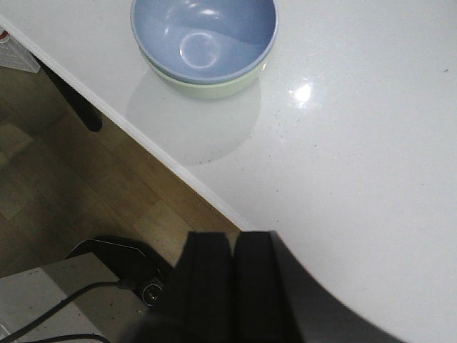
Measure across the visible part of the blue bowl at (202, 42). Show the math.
True size ≈ 12.2 cm
Edges: (137, 42), (273, 42)
Size in the image = 273 − 137 = 136 px
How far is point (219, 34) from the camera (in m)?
0.381
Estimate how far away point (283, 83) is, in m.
0.383
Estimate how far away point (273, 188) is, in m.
0.340
